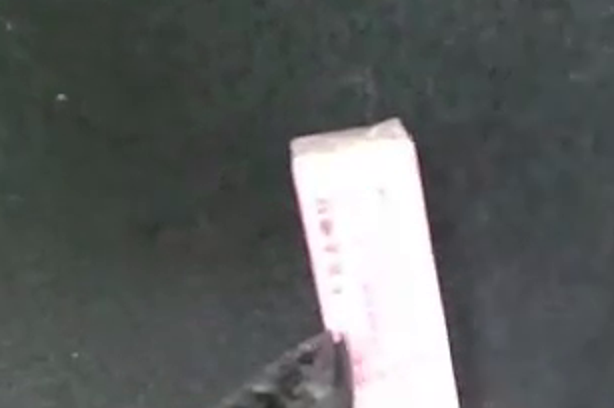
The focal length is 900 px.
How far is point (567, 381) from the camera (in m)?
0.149
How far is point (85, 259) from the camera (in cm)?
13.4
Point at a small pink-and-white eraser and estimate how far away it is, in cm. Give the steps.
Position in the image: (359, 193)
Edges: (346, 342), (444, 323)
Size in the image = sqrt((444 - 346)^2 + (342 - 323)^2) = 100 px
True size: about 1.4 cm
Depth = focal length * true size / size in the image = 900 * 1.4 / 100 = 12.6 cm
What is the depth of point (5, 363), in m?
0.137
